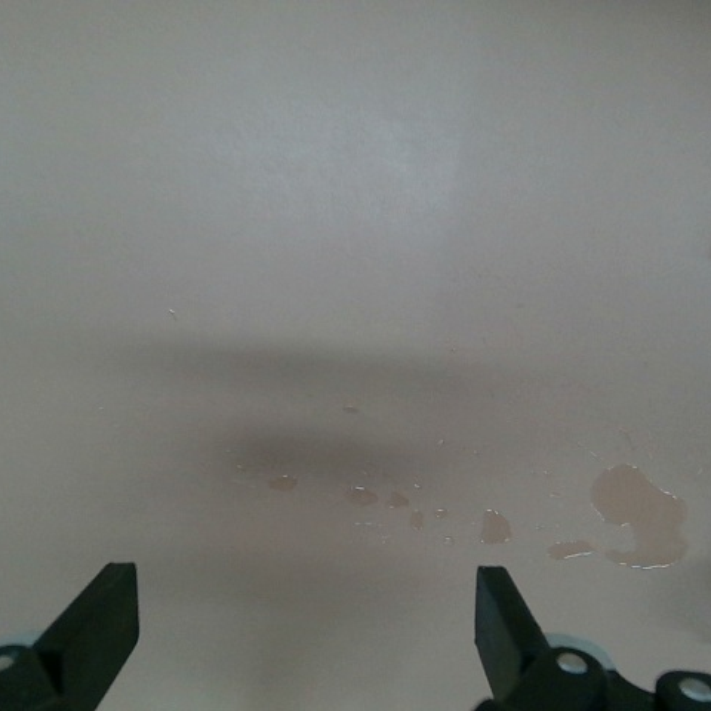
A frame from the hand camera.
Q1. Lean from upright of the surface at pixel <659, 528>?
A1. 90°

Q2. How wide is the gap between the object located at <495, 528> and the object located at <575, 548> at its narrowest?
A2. 42 mm

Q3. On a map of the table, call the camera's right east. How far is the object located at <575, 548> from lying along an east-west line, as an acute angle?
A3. 9°

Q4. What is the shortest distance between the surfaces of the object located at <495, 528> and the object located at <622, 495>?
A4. 82 mm

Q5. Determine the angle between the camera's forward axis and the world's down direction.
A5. 11°

